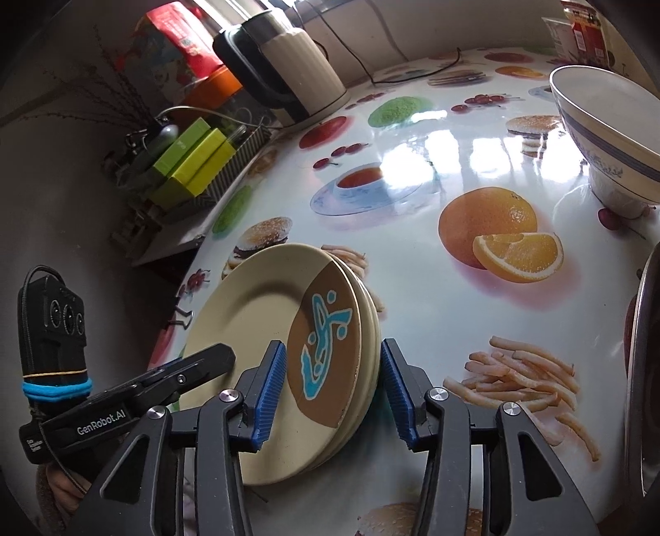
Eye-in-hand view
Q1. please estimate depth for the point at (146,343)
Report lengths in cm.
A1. about 83.4 cm

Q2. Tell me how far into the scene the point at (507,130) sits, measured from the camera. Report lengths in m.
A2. about 0.152 m

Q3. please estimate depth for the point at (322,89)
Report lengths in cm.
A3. about 33.8 cm

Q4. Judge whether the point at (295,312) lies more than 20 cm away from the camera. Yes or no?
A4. no

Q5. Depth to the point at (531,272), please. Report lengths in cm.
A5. about 10.1 cm

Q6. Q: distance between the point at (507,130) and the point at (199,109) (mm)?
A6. about 587 mm

